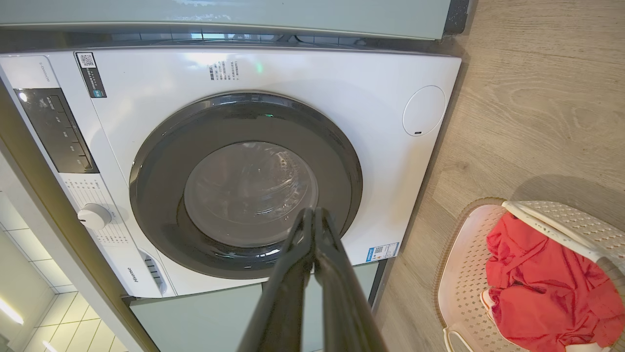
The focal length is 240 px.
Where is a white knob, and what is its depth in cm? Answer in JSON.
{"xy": [94, 216], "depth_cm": 48.2}
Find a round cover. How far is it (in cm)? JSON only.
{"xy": [424, 110], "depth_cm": 55.2}
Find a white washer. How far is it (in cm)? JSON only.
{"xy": [235, 77], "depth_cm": 42.8}
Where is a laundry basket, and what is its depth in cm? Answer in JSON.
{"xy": [453, 274], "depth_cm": 46.3}
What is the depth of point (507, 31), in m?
0.438
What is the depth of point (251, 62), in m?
0.424
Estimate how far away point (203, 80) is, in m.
0.420
